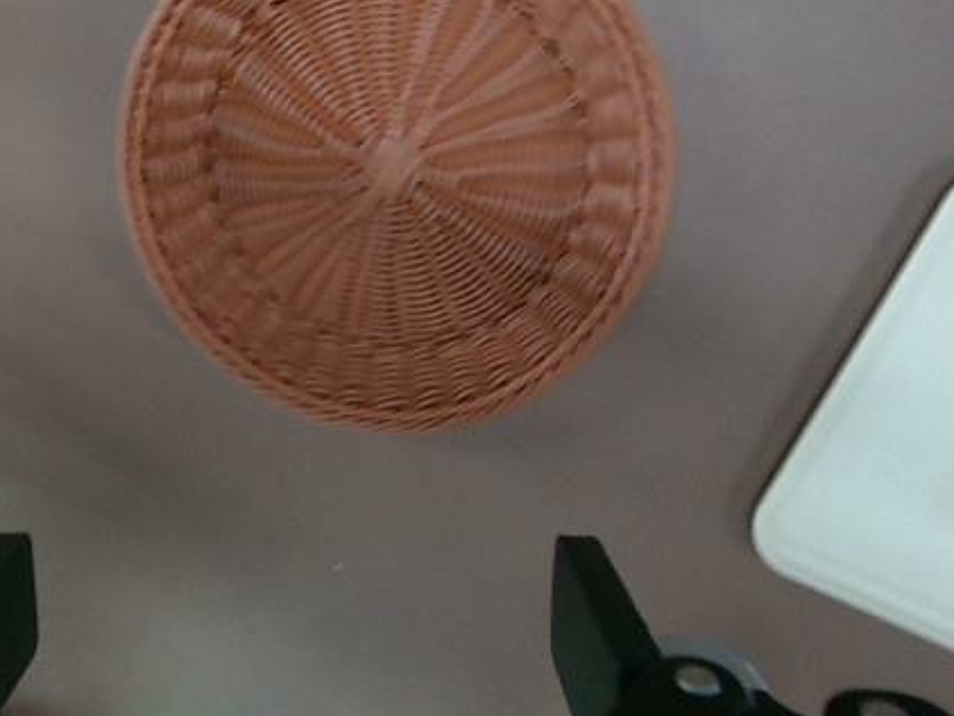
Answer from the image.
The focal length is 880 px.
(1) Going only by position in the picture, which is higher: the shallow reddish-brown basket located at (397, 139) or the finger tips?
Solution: The shallow reddish-brown basket located at (397, 139).
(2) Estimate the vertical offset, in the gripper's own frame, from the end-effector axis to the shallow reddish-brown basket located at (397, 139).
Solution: 2.6 in up.
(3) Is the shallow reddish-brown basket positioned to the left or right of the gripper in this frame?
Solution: Right.
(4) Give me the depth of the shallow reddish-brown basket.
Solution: 19.7 in.
